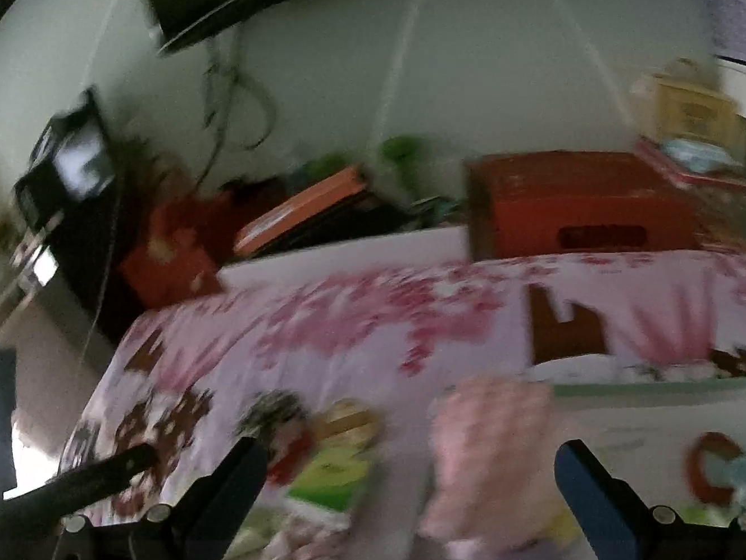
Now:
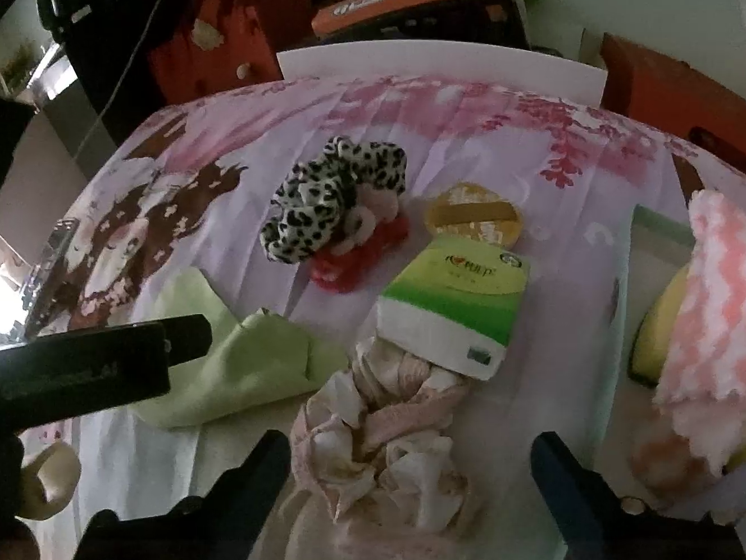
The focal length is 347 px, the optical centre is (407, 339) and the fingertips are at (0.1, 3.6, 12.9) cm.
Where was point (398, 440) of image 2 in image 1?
out of view
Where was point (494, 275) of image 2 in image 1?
[347, 471]
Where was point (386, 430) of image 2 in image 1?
[302, 558]
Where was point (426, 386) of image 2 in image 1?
[316, 537]
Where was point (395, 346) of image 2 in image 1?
[300, 519]
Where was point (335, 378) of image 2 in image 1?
[277, 536]
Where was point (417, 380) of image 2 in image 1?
[313, 534]
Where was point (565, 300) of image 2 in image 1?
[406, 467]
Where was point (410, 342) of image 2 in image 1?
[306, 517]
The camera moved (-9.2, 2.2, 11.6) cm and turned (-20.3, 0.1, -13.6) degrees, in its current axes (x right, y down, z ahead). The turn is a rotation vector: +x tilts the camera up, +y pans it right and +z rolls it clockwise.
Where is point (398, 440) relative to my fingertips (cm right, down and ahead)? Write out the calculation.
Match in image 1: out of view, so can't triangulate
Estimated depth ≈ 11.8 cm
Right of the camera = (x - centre x) · depth / focal length = (398 - 407) · 11.8 / 347 = -0.3 cm
Down from the camera = (y - centre y) · depth / focal length = (440 - 339) · 11.8 / 347 = 3.4 cm
Offset = (right, down, depth) - fingertips = (-0.3, 3.4, 11.8) - (0.1, 3.6, 12.9) = (-0.4, -0.2, -1.1) cm
If I closed now, would that point be between the fingertips? yes
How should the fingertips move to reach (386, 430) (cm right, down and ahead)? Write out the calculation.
Match in image 1: (302, 558)
Lens distortion: too large to triangulate
Estimated depth ≈ 11.9 cm
Right of the camera = (x - centre x) · depth / focal length = (386 - 407) · 11.9 / 347 = -0.7 cm
Down from the camera = (y - centre y) · depth / focal length = (430 - 339) · 11.9 / 347 = 3.1 cm
Offset = (right, down, depth) - fingertips = (-0.7, 3.1, 11.9) - (0.1, 3.6, 12.9) = (-0.8, -0.5, -1.0) cm
If I closed now, would that point be between the fingertips? yes
